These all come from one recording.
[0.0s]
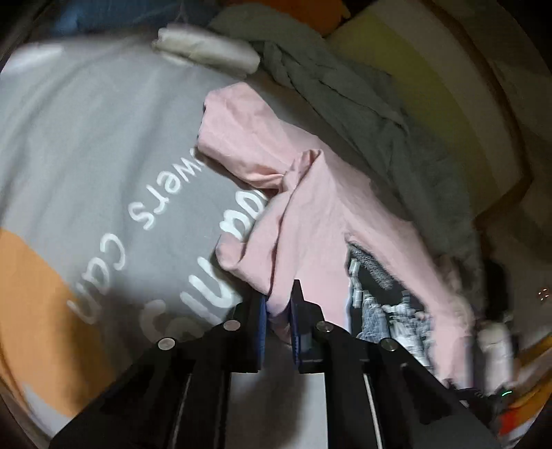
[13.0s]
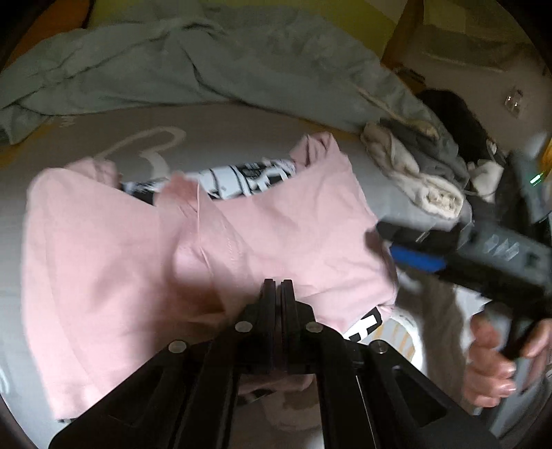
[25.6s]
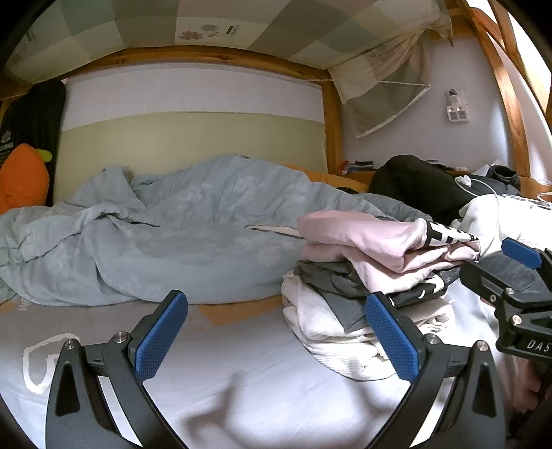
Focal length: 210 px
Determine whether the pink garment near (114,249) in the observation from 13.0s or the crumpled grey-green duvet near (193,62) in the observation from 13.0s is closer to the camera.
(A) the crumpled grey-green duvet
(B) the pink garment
(B)
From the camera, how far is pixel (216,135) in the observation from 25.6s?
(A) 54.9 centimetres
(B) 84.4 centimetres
(B)
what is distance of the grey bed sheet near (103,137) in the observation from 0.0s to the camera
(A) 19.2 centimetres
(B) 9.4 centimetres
(B)
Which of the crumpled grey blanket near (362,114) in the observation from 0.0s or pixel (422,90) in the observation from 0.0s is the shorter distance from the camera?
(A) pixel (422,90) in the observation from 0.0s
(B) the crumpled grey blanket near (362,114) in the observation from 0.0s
(B)
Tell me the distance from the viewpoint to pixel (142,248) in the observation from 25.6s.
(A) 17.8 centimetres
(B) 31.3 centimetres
(B)
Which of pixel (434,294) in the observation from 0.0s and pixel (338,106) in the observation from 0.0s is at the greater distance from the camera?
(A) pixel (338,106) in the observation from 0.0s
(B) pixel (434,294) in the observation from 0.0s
(A)
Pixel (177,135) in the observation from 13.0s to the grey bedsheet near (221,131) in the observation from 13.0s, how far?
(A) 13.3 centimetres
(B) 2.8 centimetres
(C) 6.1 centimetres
(C)
